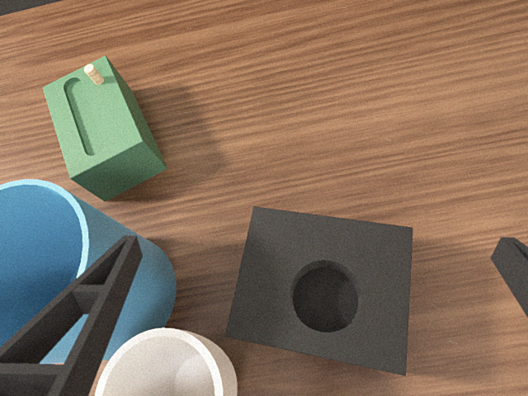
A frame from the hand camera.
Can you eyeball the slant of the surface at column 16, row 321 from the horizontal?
90°
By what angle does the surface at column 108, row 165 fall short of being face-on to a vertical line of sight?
90°
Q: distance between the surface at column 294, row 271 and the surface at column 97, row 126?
20 cm
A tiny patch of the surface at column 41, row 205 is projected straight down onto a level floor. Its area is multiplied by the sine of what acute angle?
0°
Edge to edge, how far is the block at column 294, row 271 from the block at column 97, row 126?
10 cm
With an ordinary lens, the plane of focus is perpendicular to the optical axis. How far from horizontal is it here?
24°
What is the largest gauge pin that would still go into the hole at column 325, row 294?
4 cm
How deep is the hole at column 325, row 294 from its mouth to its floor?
2 cm
